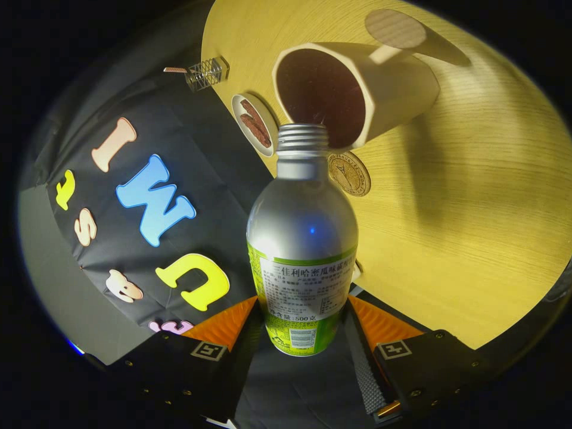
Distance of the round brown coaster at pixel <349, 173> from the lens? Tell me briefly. It's roughly 329 mm from the lens.
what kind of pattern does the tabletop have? a light wood grain
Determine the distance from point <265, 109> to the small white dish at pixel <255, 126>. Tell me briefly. I'd say 102 mm.
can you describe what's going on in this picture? a gripper with orange fingers is holding a silver and green bottle near a pale mug-like container on a wooden table, with colourful letters on a dark cloth beside it.
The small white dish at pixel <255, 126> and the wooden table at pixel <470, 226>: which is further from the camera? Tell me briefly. the small white dish
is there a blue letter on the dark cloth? yes, there is
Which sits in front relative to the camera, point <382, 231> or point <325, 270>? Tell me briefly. Point <325, 270> is in front.
